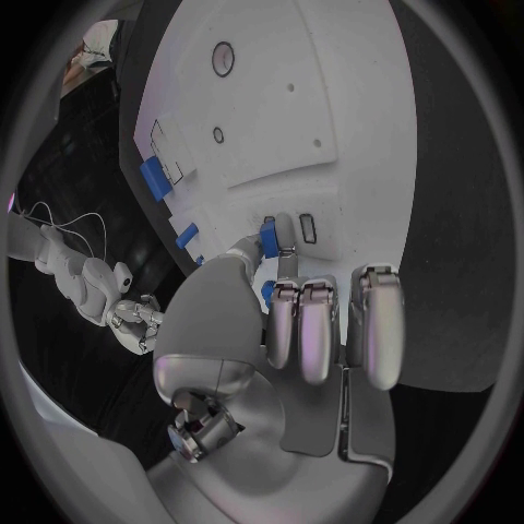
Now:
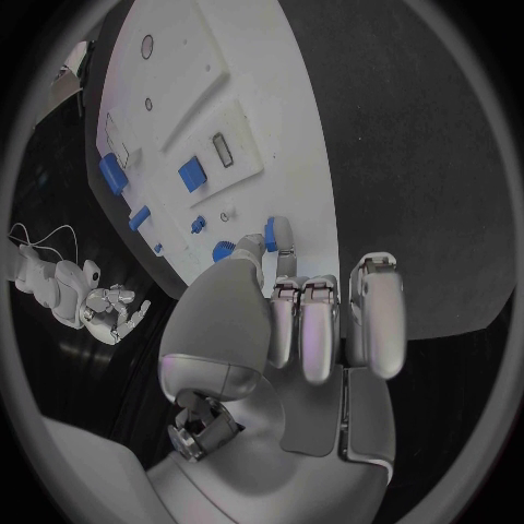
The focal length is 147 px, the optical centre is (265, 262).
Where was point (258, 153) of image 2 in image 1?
[340, 243]
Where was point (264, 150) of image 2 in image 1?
[347, 242]
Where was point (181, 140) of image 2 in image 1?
[255, 189]
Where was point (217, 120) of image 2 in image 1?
[311, 202]
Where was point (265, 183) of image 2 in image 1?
[337, 264]
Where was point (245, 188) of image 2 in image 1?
[316, 258]
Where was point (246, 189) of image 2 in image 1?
[316, 260]
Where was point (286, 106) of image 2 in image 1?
[380, 220]
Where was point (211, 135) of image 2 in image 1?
[298, 210]
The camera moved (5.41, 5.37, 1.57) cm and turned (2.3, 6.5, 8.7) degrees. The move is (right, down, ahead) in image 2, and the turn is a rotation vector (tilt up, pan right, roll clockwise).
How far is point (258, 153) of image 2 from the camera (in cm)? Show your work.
In image 1: (340, 243)
Lens distortion: too large to triangulate
Estimated depth ≈ 10.7 cm
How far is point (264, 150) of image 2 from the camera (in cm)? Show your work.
In image 1: (347, 242)
Lens distortion: too large to triangulate
Estimated depth ≈ 10.5 cm
